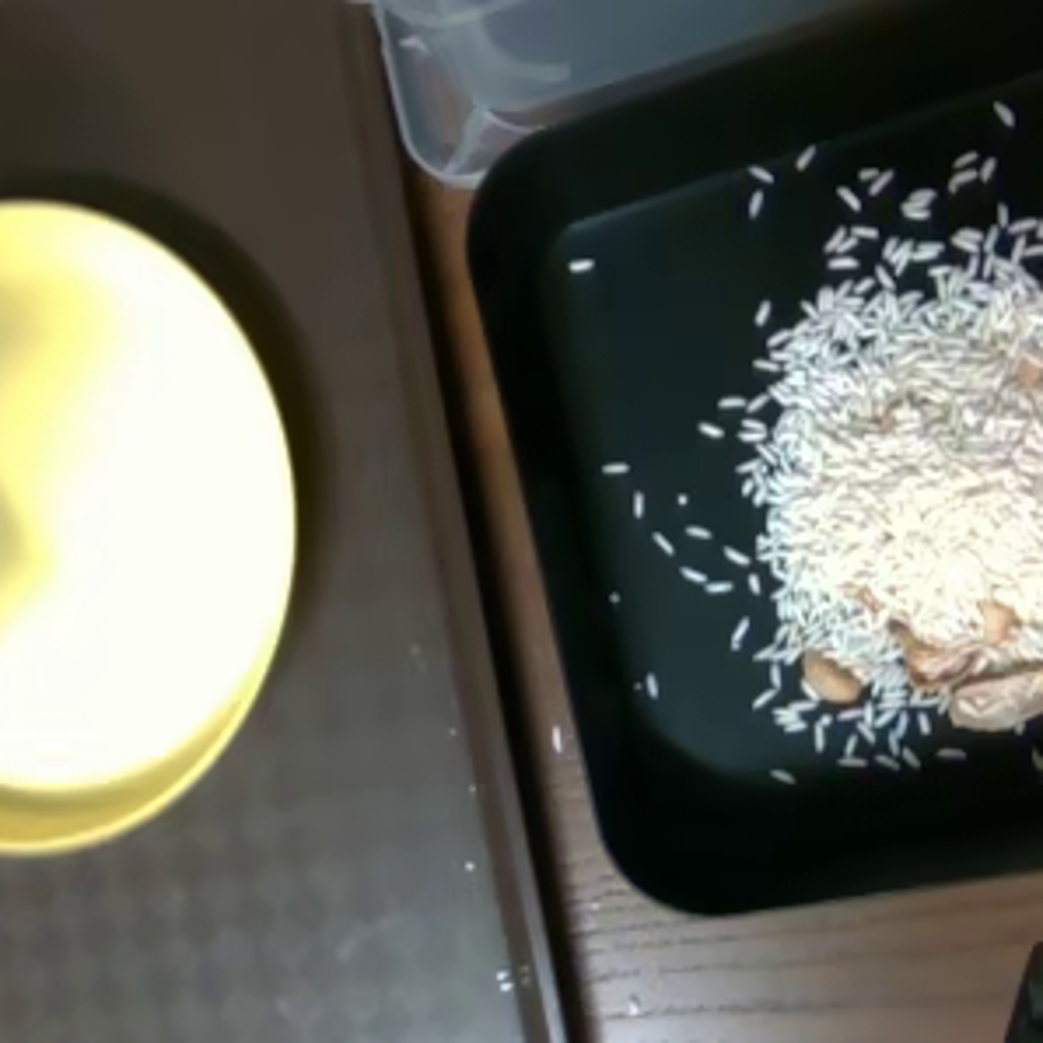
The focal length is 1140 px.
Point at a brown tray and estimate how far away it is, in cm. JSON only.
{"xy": [239, 1020], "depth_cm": 33.4}
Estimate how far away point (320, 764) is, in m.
0.323
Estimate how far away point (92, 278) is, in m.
0.338
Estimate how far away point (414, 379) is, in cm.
31.0
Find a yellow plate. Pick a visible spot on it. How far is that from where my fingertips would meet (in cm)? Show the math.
Where the fingertips would meet: at (431, 1042), depth: about 9.5 cm
Yellow plate: at (19, 540), depth: about 34.9 cm
Forward = object depth - fingertip depth = 34.9 - 9.5 = 25.4 cm
Right of the fingertips: about -12.7 cm
Down from the fingertips: about -6.1 cm
Distance = sqrt(forward^2 + right^2 + down^2) = sqrt(25.4^2 + (-12.7)^2 + (-6.1)^2) = 29.0 cm
